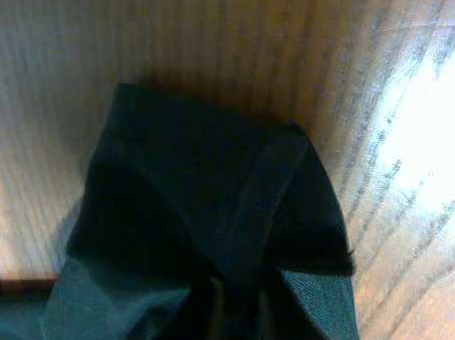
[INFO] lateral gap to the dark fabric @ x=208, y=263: left 0.8 centimeters
